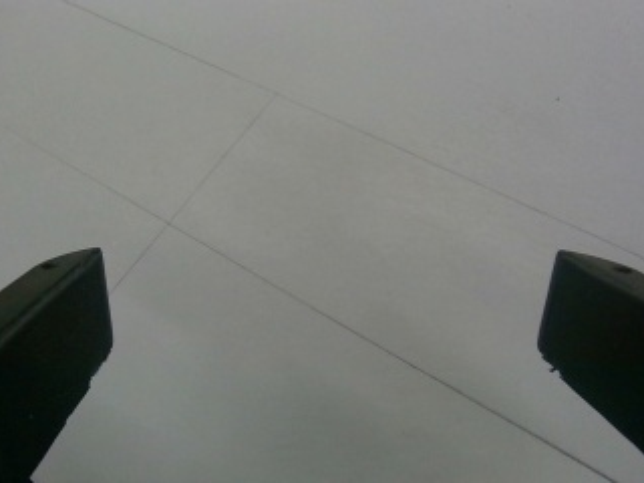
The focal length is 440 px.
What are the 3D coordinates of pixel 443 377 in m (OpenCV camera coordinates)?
(0.047, 0.053, 0.175)

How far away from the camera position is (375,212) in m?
0.205

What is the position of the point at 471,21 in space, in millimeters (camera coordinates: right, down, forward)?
(88, -130, 265)

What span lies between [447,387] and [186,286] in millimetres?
114

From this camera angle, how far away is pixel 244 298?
0.604ft

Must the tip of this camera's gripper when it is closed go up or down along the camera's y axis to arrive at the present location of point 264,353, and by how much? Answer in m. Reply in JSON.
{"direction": "down", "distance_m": 0.039}

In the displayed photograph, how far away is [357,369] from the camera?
0.174 meters

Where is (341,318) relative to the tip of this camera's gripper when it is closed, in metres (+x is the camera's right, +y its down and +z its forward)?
(0.009, 0.026, 0.070)

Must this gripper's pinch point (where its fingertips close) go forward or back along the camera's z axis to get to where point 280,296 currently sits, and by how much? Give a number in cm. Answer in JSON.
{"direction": "forward", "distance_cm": 7.2}

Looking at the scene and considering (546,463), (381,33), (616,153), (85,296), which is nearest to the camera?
(85,296)

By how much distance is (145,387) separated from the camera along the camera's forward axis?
0.166m

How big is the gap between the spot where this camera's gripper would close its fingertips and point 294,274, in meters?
0.078

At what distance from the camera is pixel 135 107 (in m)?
0.227

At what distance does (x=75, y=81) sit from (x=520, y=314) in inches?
10.03

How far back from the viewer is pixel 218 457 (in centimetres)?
15.8

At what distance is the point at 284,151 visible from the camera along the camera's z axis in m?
0.218

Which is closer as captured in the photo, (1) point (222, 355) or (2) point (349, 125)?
(1) point (222, 355)

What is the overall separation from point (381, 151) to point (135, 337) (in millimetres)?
143

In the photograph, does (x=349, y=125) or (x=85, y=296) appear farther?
(x=349, y=125)

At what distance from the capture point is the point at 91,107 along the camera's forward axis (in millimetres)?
226

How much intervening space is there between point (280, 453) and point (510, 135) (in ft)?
0.604

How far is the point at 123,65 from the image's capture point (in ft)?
0.788

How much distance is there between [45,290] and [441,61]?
240mm

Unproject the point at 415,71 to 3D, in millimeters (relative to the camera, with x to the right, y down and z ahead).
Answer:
(51, -94, 246)

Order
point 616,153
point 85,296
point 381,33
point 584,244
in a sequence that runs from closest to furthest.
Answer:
point 85,296, point 584,244, point 616,153, point 381,33

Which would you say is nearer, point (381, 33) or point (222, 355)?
point (222, 355)

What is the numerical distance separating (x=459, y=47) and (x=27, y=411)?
26.7 centimetres
